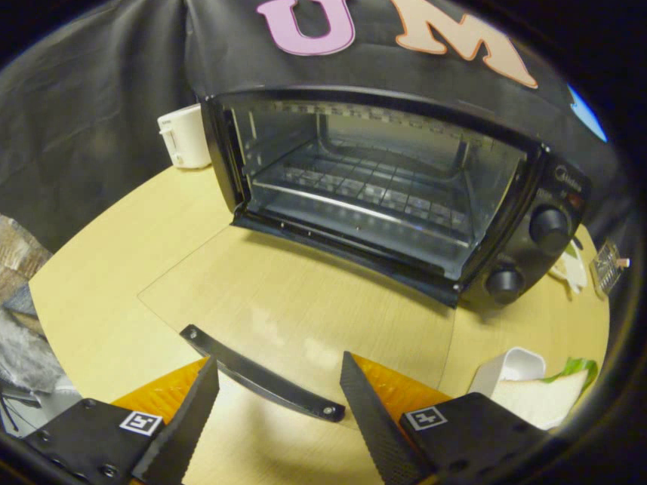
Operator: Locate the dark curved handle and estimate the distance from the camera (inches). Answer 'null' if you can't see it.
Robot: [263, 375], 6 inches
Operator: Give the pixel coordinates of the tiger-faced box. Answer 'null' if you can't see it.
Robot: null
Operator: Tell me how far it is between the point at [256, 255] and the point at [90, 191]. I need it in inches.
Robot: around 28 inches
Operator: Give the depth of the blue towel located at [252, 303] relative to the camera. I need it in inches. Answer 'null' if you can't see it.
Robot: null
